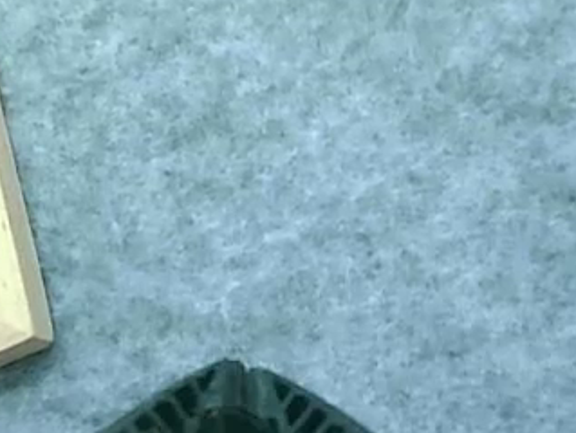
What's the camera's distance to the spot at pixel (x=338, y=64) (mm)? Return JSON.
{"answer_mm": 168}
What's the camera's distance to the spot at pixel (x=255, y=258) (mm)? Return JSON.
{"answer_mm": 160}
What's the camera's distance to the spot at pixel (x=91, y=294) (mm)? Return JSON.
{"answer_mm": 168}
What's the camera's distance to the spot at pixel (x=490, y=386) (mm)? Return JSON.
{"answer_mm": 142}
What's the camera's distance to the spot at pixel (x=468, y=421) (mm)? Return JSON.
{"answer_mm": 141}
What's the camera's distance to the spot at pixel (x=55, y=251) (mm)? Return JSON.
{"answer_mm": 173}
